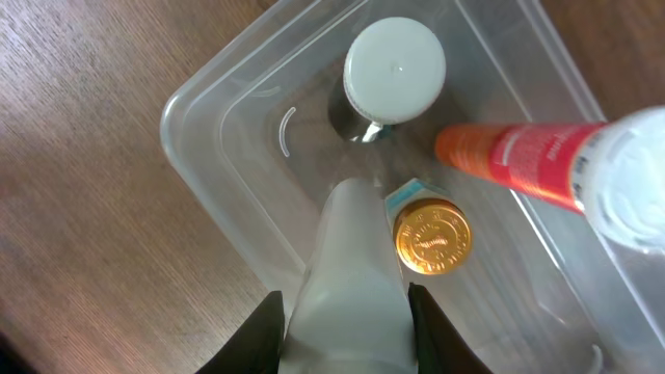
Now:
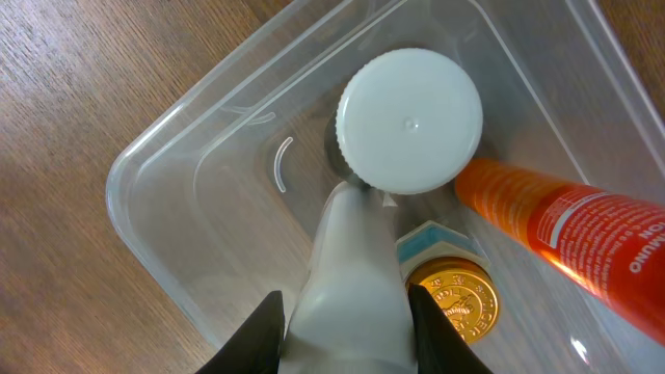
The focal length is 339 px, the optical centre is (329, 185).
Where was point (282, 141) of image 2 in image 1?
[285, 112]
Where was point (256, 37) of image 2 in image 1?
[259, 24]
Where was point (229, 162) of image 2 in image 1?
[235, 133]
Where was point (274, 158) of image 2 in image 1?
[279, 127]
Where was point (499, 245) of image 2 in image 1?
[470, 203]
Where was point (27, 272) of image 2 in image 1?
[48, 239]
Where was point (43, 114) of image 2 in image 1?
[67, 93]
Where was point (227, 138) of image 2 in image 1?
[233, 112]
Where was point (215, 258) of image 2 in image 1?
[222, 221]
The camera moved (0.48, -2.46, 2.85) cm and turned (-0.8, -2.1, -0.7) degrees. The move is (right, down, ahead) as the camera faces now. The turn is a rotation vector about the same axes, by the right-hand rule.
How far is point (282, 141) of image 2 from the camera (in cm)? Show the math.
In image 1: (285, 112)
Lens distortion: small
With the camera's turn undone = (285, 112) rotated by (0.8, 2.1, 0.7) degrees = (298, 107)
Disparity in y = 107 − 141 = -34 px
Pixels from centre = 107 − 185 = -78 px
Depth = (focal length × move down − pixels from centre × move ahead) / disparity = (339 × (-2.46) − (-78) × 2.85) / (-34) = (-833.94 − (-222.3)) / (-34) = -611.64 / (-34) = 18.0 cm
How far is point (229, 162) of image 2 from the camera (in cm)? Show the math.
In image 1: (235, 133)
Lens distortion: small
With the camera's turn undone = (235, 133) rotated by (0.8, 2.1, 0.7) degrees = (249, 128)
Disparity in y = 128 − 162 = -34 px
Pixels from centre = 128 − 185 = -57 px
Depth = (focal length × move down − pixels from centre × move ahead) / disparity = (339 × (-2.46) − (-57) × 2.85) / (-34) = (-833.94 − (-162.45)) / (-34) = -671.49 / (-34) = 19.7 cm
